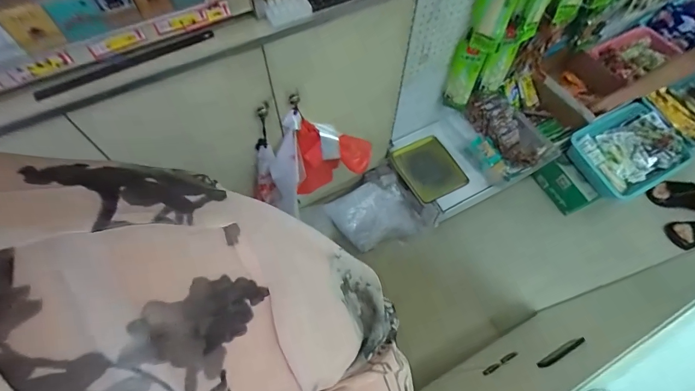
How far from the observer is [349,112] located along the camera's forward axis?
40.58 inches

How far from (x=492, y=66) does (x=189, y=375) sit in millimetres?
1289

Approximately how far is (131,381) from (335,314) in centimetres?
13.9

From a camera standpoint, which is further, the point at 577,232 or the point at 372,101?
the point at 577,232

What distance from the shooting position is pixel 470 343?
4.477 ft

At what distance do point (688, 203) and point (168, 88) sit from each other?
1869 mm

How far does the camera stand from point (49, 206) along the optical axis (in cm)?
12.9

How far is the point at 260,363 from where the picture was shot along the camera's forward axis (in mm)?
180

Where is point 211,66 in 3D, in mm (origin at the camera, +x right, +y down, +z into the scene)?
(-279, -266, 742)

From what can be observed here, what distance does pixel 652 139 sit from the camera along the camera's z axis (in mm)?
1304

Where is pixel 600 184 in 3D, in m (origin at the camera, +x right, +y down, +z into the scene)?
(0.887, -0.037, 1.267)

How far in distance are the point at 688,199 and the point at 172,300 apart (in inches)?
75.12

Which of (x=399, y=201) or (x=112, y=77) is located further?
(x=399, y=201)

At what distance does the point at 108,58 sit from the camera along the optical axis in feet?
2.29

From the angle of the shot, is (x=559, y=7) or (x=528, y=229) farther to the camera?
(x=528, y=229)

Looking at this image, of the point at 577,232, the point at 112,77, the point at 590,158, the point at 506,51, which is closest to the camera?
the point at 112,77

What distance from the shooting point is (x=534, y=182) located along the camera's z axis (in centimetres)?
149.1

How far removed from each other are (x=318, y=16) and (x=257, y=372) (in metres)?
0.75

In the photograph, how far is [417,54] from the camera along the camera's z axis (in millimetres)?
1064

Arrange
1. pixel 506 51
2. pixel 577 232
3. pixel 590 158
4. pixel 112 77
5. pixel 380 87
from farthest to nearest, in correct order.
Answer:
pixel 577 232
pixel 590 158
pixel 506 51
pixel 380 87
pixel 112 77

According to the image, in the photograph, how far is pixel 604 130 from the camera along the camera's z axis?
140.0 cm

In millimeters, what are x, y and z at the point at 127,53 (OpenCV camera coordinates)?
(-431, -279, 708)

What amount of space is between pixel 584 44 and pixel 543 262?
2.739 ft
